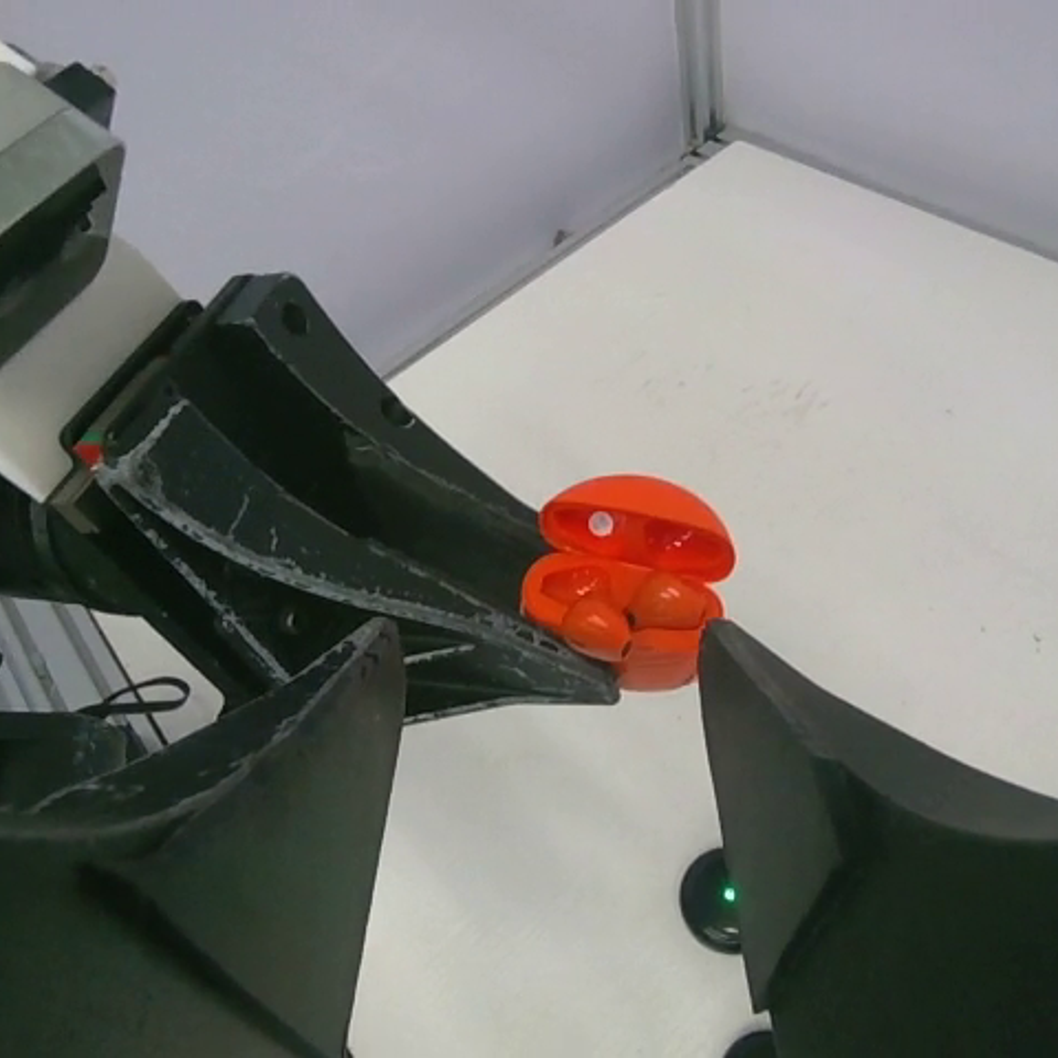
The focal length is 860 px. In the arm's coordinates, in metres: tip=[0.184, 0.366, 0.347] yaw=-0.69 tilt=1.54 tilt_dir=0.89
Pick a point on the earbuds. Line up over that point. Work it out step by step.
Earbuds: at (651, 611)
Going straight down, the gripper lands at: (687, 985)
Error right in the image ≈ 0.015 m, after correcting for the viewing angle (in raw pixels, the point is left of the landing spot)
Error up in the image ≈ 0.028 m
Image right, in the arm's axes = (cos(yaw), sin(yaw)) = (cos(-0.69), sin(-0.69)) = (0.771, -0.637)
Image up, in the arm's axes = (-sin(yaw), cos(yaw)) = (0.637, 0.771)
Move = error right × image right + error up × image up = 0.015 × (0.771, -0.637) + 0.028 × (0.637, 0.771) = (0.029, 0.012) m
Goal = tip + move = (0.184, 0.366) + (0.029, 0.012) = (0.213, 0.378) m
Distance to move = √(0.029² + 0.012²) = 0.031 m
Already lined up (within 0.02 m)? 0.031 ≥ 0.02, so no
